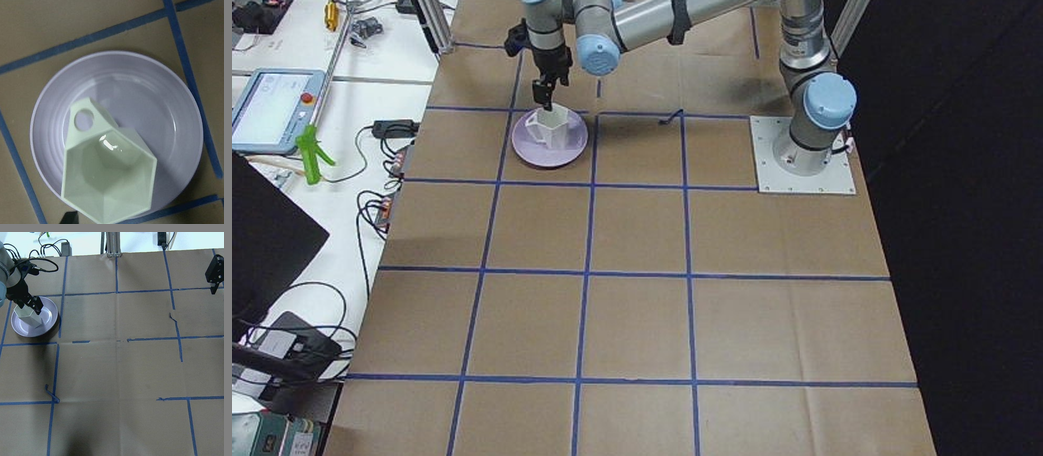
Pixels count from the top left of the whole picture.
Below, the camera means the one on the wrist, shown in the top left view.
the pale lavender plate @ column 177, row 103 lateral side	right
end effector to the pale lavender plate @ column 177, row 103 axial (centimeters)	13.5
